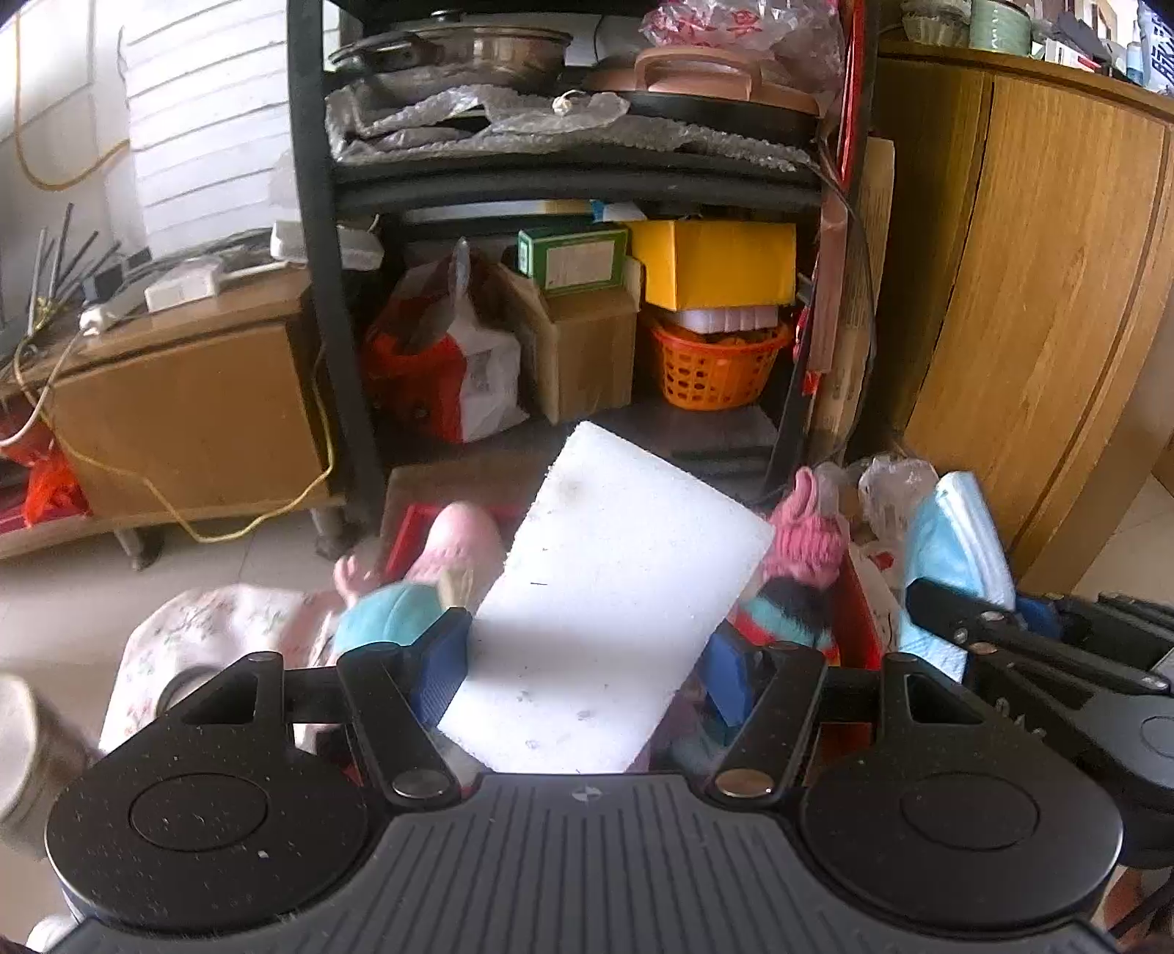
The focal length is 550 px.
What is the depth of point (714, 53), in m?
0.36
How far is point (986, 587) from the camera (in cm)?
13.3
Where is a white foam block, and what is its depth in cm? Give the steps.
Position in the image: (629, 558)
Endpoints: (504, 571), (686, 677)
Apparent size = √((686 - 504)² + (677 - 571)²) = 211 px
True size ≈ 5.1 cm
Distance = focal length · true size / apparent size = 550 · 5.1 / 211 = 13.3 cm
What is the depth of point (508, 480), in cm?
48.8
